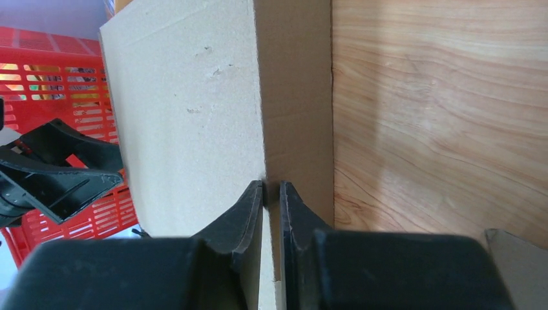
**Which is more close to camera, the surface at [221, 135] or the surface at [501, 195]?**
The surface at [501, 195]

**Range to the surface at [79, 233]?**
57.6 cm

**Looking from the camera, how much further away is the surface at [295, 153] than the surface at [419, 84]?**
2.2 cm

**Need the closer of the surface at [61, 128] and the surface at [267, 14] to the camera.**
The surface at [267, 14]

